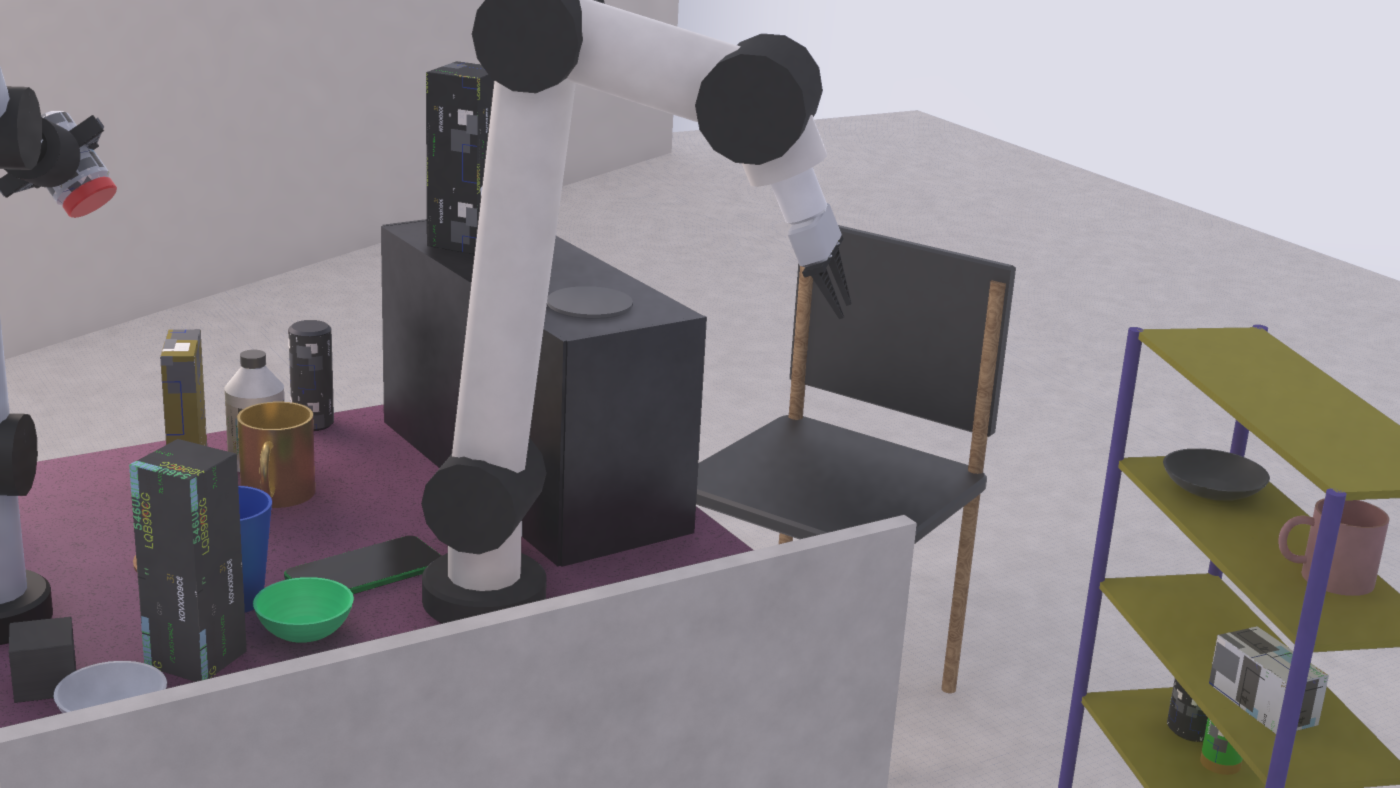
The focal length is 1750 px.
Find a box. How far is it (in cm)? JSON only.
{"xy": [189, 559], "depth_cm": 160.9}
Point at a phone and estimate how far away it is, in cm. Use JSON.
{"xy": [371, 564], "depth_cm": 187.9}
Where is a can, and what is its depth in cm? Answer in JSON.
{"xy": [312, 369], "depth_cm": 218.2}
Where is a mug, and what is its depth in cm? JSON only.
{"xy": [278, 451], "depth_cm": 198.5}
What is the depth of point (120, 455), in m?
2.120
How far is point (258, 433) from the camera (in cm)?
197.7
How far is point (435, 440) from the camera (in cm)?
213.0
